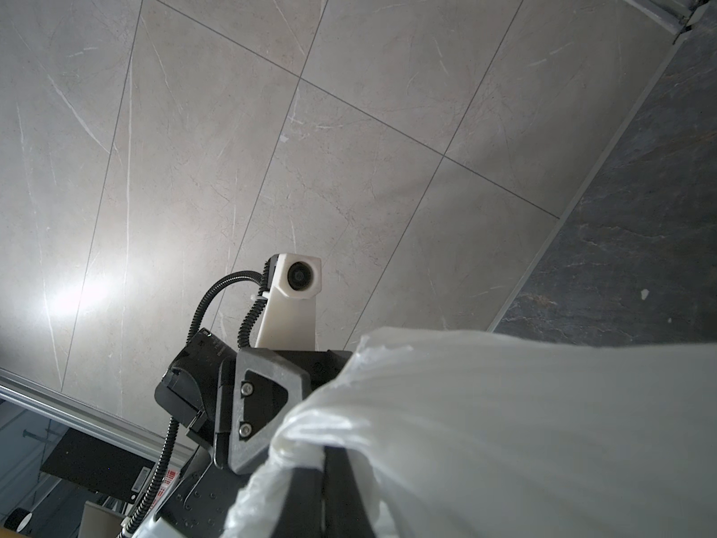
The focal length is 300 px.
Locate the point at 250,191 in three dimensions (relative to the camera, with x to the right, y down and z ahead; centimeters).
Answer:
(-18.4, -12.1, 48.8)

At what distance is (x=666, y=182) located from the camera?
0.345 m

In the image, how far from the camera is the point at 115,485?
660mm

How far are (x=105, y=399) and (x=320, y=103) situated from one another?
27.21 inches

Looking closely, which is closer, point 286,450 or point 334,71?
point 286,450

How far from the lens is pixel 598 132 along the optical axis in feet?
1.622

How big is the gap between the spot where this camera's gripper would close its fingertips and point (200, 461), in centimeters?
22.9

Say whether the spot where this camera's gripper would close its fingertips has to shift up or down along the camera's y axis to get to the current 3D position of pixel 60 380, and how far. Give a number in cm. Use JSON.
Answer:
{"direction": "down", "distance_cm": 16.7}

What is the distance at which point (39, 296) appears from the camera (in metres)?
0.513

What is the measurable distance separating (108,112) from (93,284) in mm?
288

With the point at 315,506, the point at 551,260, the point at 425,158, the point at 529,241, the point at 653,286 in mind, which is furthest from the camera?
the point at 529,241

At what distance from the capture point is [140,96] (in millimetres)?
441

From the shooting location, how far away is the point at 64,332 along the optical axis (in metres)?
0.534

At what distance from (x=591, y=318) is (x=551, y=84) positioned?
32.6 centimetres

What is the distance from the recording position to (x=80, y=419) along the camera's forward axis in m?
0.562

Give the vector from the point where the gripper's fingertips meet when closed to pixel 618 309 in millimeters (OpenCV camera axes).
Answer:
(271, -13, 240)

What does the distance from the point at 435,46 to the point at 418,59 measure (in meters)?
0.028

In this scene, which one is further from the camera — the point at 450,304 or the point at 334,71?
the point at 450,304

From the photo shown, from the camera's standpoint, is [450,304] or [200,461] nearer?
[200,461]

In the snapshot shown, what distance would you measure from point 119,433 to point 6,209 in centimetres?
45.3

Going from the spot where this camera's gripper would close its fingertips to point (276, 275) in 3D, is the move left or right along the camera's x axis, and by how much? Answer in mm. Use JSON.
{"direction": "left", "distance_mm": 54}

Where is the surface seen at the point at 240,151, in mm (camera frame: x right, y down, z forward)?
(-193, -177, 472)

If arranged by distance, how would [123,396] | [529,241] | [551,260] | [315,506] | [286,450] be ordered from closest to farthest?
[315,506] → [286,450] → [551,260] → [529,241] → [123,396]

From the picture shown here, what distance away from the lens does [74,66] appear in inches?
16.75

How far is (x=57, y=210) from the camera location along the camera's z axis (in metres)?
0.476

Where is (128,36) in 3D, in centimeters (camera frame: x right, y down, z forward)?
(-34.9, -32.9, 42.1)

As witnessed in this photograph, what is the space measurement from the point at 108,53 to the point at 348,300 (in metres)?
0.529
